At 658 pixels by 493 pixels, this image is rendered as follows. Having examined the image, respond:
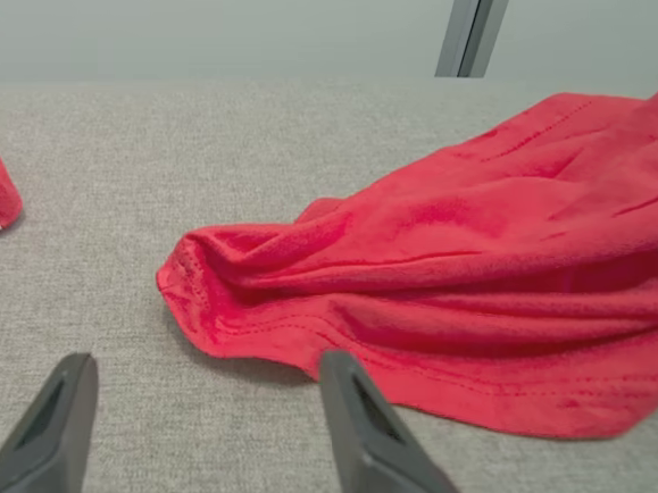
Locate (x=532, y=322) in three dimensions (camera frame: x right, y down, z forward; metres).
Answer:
(0.058, 0.023, 0.173)

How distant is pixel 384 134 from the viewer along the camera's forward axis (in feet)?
1.013

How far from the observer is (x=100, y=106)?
32.2cm

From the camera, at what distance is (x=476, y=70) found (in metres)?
0.758

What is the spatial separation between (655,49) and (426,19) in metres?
0.294

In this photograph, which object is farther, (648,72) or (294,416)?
(648,72)

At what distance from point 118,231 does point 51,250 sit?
0.027 meters

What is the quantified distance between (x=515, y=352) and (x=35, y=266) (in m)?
0.165

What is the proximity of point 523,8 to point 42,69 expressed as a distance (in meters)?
0.559

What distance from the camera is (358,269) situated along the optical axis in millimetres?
168

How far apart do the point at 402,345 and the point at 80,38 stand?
599 millimetres

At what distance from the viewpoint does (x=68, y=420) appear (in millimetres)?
78

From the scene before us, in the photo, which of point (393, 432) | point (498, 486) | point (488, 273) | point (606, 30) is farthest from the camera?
point (606, 30)

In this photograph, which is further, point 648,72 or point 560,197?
point 648,72

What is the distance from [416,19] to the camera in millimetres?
697

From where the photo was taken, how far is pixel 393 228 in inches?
7.20

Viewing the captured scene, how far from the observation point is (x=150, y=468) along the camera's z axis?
0.135m

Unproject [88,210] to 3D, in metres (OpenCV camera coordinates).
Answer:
(-0.100, -0.016, 0.222)

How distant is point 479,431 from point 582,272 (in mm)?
57

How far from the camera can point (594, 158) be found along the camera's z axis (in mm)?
242

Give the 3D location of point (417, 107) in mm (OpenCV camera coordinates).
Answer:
(49, -79, 352)

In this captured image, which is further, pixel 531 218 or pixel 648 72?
pixel 648 72

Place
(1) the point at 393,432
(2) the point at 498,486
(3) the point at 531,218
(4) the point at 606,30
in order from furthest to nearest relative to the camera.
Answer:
(4) the point at 606,30, (3) the point at 531,218, (2) the point at 498,486, (1) the point at 393,432
